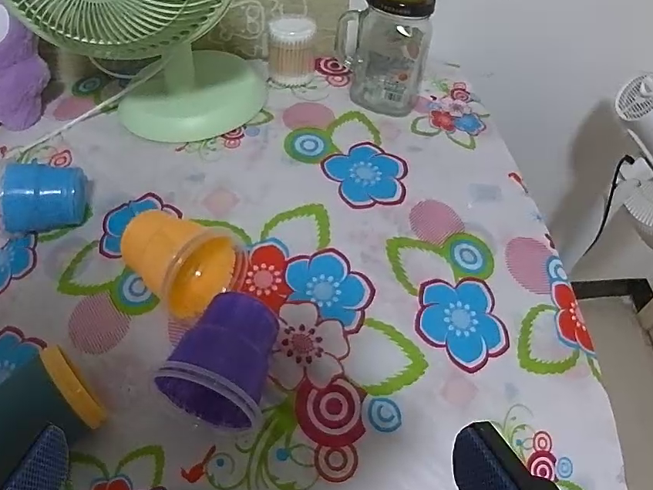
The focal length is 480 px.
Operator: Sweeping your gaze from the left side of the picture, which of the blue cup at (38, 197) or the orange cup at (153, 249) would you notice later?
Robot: the orange cup
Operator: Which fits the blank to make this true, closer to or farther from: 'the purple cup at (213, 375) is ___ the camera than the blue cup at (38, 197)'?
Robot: closer to
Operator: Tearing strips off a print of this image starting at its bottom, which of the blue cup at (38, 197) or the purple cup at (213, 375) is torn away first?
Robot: the purple cup
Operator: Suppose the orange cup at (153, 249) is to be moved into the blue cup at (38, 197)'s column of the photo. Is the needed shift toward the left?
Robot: yes
